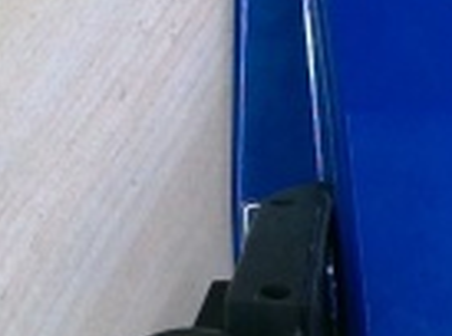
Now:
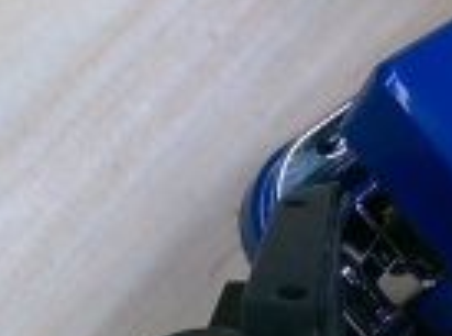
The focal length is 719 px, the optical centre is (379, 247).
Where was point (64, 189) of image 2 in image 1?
out of view
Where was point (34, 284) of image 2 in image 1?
out of view
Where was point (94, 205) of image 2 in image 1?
out of view
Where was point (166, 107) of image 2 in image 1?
out of view
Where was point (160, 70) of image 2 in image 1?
out of view
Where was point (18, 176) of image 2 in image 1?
out of view
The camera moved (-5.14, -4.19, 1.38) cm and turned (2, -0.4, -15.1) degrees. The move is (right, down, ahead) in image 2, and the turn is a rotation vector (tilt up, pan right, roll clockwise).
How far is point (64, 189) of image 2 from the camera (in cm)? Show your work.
Match in image 1: out of view, so can't triangulate
Estimated depth ≈ 12.8 cm
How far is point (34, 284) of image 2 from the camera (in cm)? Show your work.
Match in image 1: out of view, so can't triangulate
Estimated depth ≈ 12.3 cm
